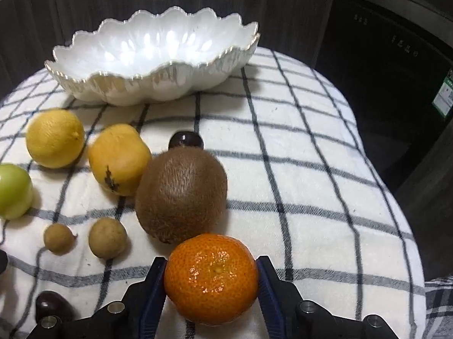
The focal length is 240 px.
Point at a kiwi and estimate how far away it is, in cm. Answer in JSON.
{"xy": [180, 197], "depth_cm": 12.7}
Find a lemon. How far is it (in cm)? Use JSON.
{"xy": [55, 134], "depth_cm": 15.8}
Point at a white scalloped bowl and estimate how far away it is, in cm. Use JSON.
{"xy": [174, 54], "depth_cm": 32.7}
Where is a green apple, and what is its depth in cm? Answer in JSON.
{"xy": [8, 195], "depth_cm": 13.3}
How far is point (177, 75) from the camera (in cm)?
18.4
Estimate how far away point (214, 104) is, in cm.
25.1
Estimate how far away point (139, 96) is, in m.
0.207
